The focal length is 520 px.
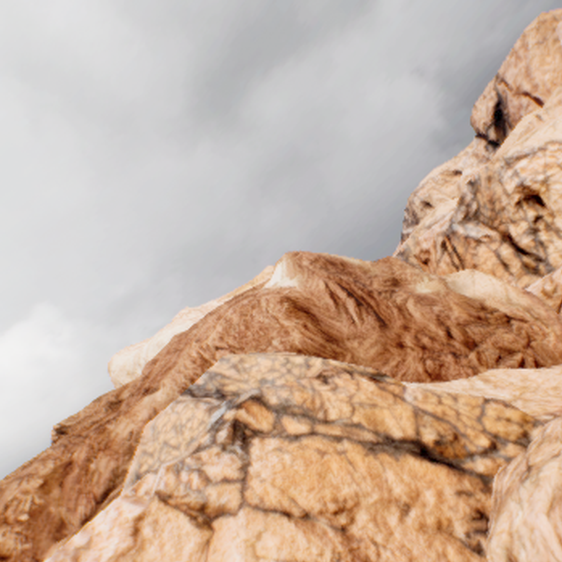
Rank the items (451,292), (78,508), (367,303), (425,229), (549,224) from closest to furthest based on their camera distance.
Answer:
(78,508), (367,303), (451,292), (549,224), (425,229)

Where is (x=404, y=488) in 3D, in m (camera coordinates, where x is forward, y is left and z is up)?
(8.81, -2.25, -3.76)

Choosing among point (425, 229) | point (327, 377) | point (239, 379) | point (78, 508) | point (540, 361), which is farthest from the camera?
point (425, 229)

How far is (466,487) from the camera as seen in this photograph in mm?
9100

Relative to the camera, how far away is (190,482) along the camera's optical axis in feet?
29.0

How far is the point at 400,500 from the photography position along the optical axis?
8581 millimetres

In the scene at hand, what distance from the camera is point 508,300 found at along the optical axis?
71.8 feet

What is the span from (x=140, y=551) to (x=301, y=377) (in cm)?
537

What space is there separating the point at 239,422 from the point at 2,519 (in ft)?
30.7

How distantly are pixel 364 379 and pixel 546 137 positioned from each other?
116 feet

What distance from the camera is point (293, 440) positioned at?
31.0 feet

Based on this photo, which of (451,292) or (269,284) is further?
(451,292)

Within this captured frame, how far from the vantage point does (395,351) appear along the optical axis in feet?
52.5

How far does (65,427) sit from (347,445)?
1575 centimetres

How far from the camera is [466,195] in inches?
1797

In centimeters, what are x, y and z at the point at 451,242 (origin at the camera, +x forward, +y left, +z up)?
(4504, -1555, 338)

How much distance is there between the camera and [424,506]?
8.56 meters

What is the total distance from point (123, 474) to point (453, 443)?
9.22m

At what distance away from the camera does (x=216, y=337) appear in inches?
638

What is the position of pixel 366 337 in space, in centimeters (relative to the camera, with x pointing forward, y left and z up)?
(1627, -282, -186)

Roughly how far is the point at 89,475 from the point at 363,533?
9583 mm

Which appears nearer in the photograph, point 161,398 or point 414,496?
point 414,496

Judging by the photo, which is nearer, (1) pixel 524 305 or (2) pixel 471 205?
(1) pixel 524 305
